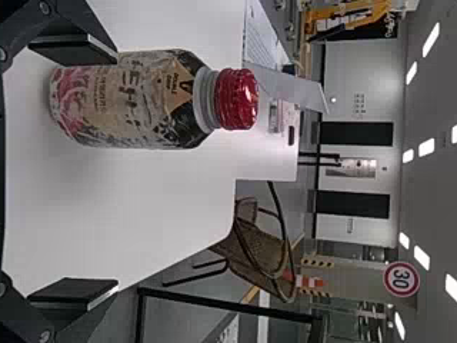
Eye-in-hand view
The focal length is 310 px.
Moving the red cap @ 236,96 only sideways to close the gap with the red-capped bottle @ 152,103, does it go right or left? left
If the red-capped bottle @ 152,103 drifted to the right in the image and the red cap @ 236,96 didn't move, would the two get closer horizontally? yes
